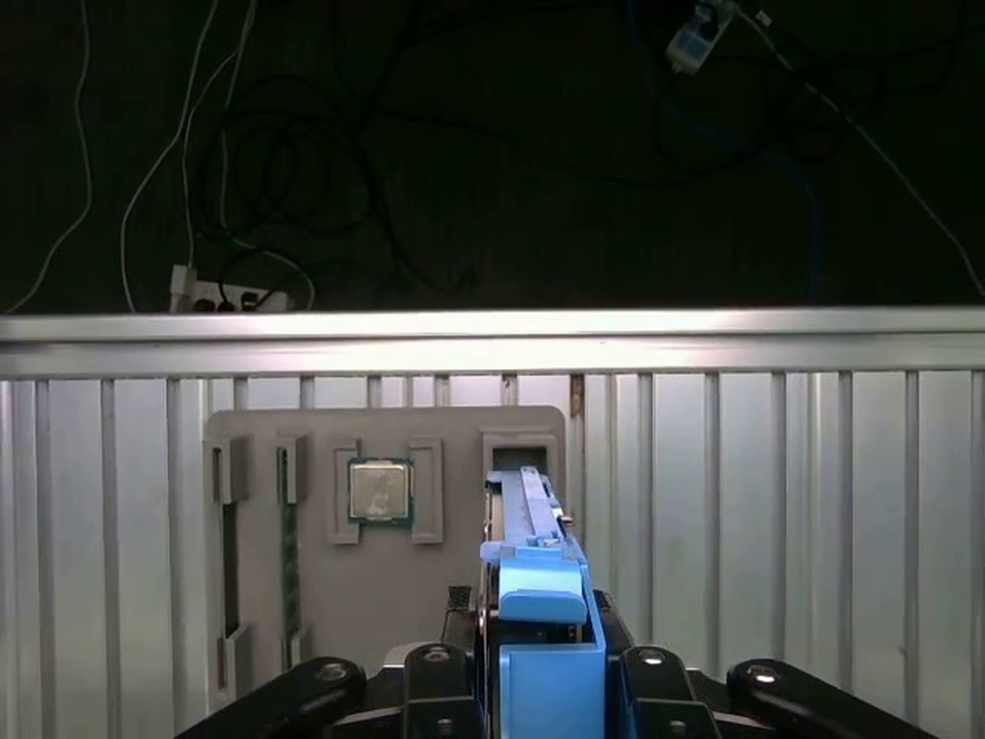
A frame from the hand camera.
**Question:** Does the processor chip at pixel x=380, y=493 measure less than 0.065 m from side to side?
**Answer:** Yes

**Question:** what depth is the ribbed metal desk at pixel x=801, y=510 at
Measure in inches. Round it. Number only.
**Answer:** 14

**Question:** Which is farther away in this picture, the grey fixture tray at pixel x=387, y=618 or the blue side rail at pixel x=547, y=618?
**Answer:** grey fixture tray

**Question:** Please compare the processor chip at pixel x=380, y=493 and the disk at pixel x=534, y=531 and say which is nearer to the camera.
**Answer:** disk

